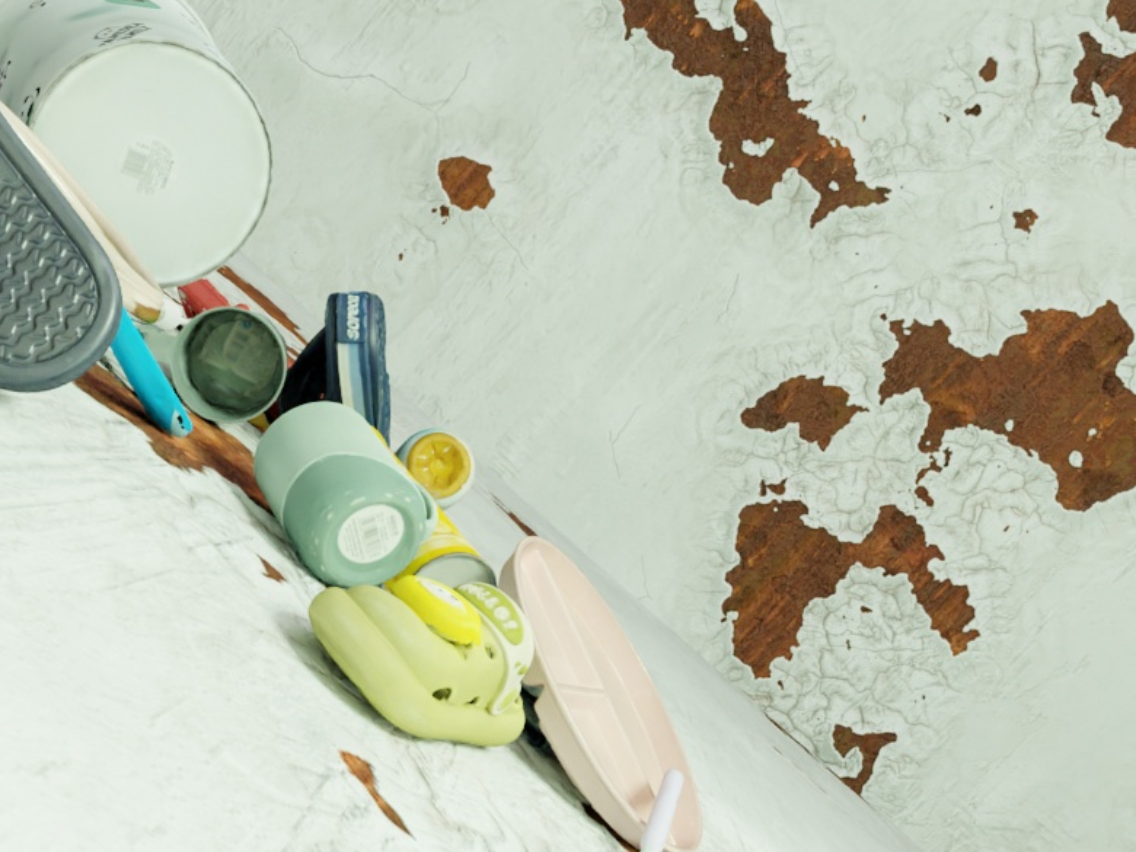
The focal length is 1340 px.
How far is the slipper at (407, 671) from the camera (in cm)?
70.5
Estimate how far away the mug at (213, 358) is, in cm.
100.5
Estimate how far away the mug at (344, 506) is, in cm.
83.7
